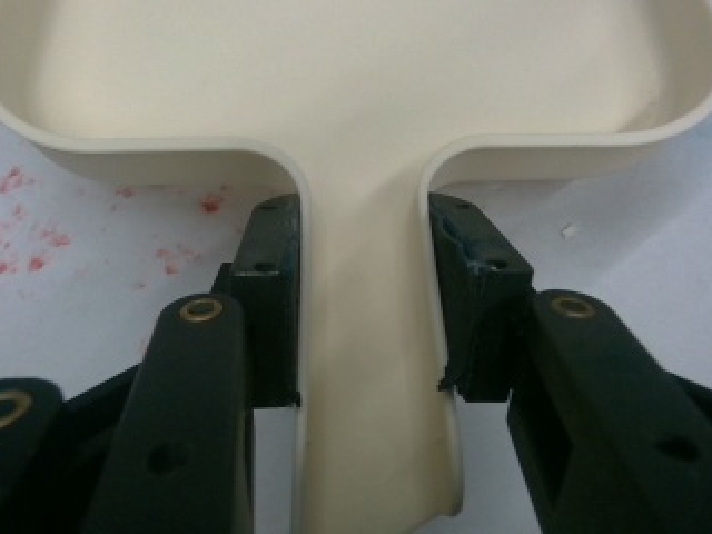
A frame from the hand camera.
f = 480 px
**Question:** Which of the point at (535, 381) or the point at (486, 74) is the shorter distance from the camera?
**Answer:** The point at (535, 381)

**Question:** Which of the point at (74, 107) or the point at (388, 359) is the shorter distance from the camera?
**Answer:** The point at (388, 359)

**Question:** Which of the point at (23, 261) or the point at (188, 179) is the shorter distance from the camera?
**Answer:** The point at (188, 179)

**Question:** How far is the point at (50, 107) to the point at (388, 359)?
**Answer:** 0.108 m

**Question:** Could you work out the distance between the point at (74, 107) and the point at (23, 261)?
**Answer:** 0.047 m

**Question:** depth from camera for the point at (50, 107)
**Answer:** 0.122 m

